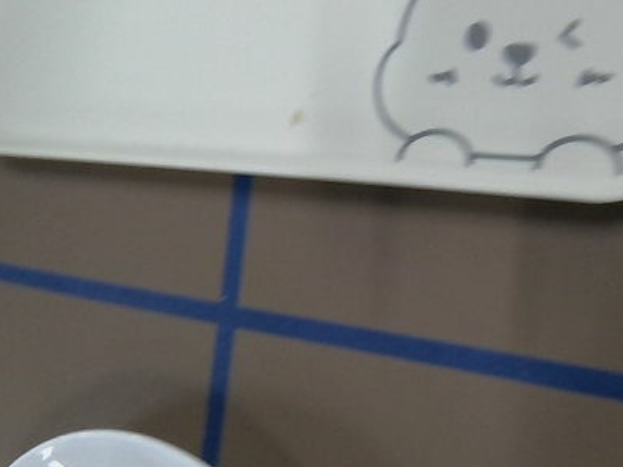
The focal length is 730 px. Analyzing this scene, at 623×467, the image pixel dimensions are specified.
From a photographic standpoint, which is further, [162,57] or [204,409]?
[162,57]

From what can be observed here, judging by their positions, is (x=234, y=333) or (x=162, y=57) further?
(x=162, y=57)

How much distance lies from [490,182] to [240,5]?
5.85 inches

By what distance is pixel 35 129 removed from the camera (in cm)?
40.1

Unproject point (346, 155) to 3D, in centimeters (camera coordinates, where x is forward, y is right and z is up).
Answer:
(30.9, 1.5, 3.3)

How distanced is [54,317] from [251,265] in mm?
125

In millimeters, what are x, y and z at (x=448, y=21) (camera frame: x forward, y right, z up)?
(294, 55, 85)

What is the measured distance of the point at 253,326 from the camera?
33.0 centimetres

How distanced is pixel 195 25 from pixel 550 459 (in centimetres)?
25.0

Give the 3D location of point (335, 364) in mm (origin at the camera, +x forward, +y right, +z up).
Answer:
(309, 10, -56)

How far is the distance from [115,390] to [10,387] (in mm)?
75

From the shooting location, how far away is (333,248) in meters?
0.31

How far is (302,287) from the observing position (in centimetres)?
31.9

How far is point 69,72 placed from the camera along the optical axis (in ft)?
1.29

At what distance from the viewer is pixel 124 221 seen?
369mm

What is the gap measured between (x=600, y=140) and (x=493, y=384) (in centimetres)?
10.0

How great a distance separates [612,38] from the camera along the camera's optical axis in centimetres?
26.3

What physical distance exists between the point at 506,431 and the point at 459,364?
0.03m

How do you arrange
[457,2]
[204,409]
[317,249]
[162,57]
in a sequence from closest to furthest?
[457,2] → [317,249] → [204,409] → [162,57]

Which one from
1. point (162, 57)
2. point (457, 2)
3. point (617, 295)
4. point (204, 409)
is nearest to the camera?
point (617, 295)

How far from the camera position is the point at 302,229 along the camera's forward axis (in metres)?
0.32

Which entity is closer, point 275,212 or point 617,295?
point 617,295

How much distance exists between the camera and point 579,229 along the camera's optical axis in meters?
0.27
